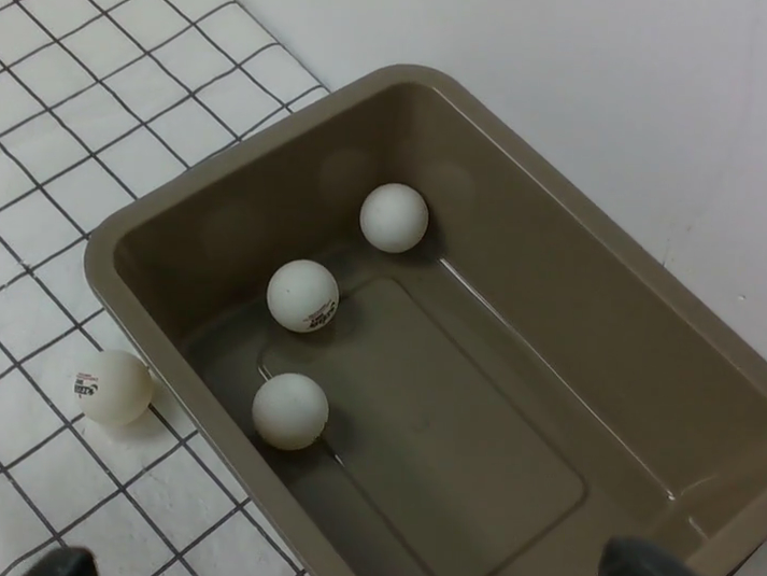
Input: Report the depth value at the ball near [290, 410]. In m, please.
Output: around 0.503m
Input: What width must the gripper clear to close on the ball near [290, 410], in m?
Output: around 0.039m
